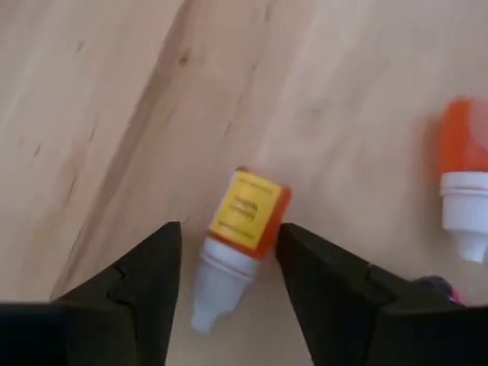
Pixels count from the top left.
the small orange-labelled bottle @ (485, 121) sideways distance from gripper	2.8 in right
